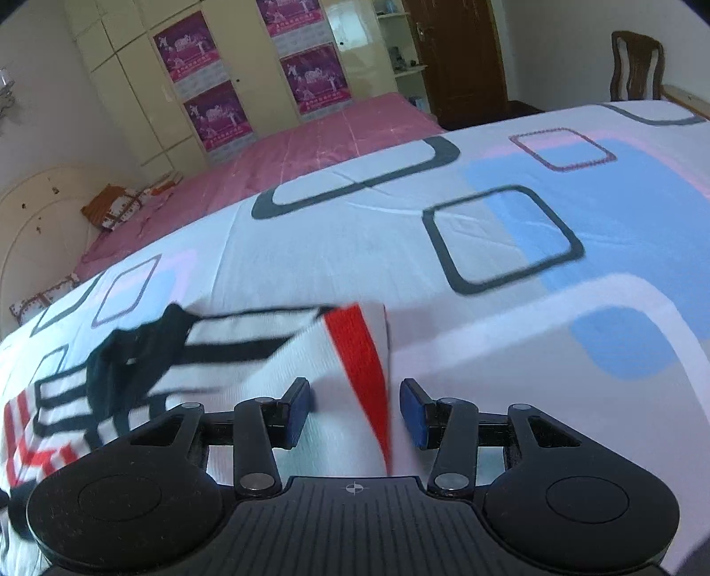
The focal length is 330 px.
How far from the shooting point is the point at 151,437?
7.0 centimetres

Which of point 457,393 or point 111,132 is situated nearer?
point 457,393

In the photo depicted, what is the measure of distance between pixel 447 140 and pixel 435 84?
2608 millimetres

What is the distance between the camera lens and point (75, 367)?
278 mm

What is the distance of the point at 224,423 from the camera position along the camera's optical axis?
0.086 meters

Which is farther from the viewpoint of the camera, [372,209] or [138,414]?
[372,209]

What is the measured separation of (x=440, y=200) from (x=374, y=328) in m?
0.156

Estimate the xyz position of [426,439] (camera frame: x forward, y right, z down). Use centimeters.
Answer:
(9.7, 2.2, 4.2)

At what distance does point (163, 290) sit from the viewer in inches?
12.56

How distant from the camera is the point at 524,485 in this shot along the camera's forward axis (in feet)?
0.168

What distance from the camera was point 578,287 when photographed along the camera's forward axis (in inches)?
6.91

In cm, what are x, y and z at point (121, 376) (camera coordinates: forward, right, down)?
(23.0, -20.2, 6.1)

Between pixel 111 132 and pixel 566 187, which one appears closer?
pixel 566 187

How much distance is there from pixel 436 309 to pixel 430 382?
0.051 m

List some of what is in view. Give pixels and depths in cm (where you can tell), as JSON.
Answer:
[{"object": "chair", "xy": [637, 67]}, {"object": "sweater", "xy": [275, 377], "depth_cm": 18.1}, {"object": "red band", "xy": [360, 355]}]

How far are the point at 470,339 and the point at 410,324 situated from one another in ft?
0.125

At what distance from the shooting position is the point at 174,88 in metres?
1.681

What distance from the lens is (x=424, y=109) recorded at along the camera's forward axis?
2384 millimetres
